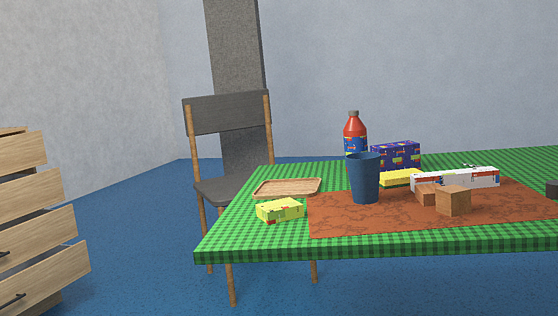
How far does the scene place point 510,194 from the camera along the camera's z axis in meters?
1.058

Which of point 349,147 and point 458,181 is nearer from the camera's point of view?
point 458,181

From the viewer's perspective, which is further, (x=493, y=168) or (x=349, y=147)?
(x=349, y=147)

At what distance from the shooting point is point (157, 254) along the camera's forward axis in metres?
2.664

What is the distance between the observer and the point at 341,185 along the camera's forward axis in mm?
1275

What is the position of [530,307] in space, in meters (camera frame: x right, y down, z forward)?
(0.921, 0.549, 1.774)

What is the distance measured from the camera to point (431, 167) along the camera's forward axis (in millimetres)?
1365

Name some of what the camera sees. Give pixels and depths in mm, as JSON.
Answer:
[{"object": "box", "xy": [279, 210], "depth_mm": 1026}, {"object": "cup", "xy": [364, 176], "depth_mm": 1069}, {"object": "cube", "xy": [453, 200], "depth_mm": 951}, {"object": "bottle", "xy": [355, 135], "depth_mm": 1368}]

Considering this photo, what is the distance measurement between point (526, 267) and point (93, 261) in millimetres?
2166

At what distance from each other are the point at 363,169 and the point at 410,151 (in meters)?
0.324

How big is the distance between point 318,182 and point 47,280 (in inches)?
48.26

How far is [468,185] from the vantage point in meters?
1.122

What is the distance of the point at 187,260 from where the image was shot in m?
2.538

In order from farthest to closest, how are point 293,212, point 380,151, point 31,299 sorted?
point 31,299 > point 380,151 > point 293,212

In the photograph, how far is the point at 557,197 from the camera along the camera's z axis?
99.4cm

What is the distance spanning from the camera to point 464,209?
96.4 centimetres

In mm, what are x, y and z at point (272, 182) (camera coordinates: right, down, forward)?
(-18, 69, 1358)

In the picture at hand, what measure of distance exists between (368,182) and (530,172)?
0.454m
